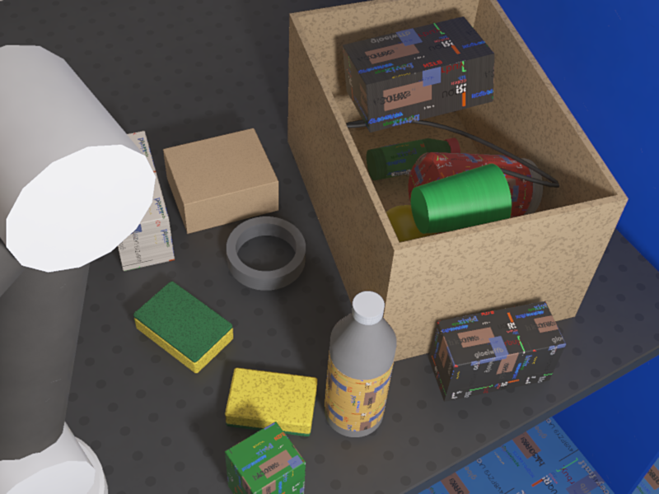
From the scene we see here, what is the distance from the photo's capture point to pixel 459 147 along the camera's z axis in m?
1.262

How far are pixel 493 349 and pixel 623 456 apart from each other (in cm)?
77.3

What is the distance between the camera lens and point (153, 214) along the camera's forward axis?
1103 mm

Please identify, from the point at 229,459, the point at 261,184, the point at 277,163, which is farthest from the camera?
the point at 277,163

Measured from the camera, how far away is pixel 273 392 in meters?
1.027

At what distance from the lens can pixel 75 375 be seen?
1.060 m

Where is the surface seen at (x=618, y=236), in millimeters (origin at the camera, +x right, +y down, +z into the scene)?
(381, -14, 1224)

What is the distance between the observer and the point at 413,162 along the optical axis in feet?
4.076

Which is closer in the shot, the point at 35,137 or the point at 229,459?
the point at 35,137

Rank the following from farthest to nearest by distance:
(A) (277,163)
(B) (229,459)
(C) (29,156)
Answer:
(A) (277,163) → (B) (229,459) → (C) (29,156)

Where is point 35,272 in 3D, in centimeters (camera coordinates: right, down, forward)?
(-21.0, 1.8, 66.0)

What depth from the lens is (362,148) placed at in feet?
4.260

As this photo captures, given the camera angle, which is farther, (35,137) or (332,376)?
(332,376)

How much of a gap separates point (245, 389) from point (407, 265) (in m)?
0.238

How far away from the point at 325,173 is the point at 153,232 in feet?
0.719

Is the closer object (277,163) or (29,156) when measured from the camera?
(29,156)

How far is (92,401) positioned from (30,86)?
1.698 ft

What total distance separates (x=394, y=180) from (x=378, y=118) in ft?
0.580

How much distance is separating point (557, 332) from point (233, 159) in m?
0.463

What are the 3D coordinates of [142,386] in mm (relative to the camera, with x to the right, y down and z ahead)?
(-212, 159, 1055)

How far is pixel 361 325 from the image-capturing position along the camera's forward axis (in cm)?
89.0

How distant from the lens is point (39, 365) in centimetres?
73.2

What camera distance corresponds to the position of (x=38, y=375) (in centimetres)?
74.0
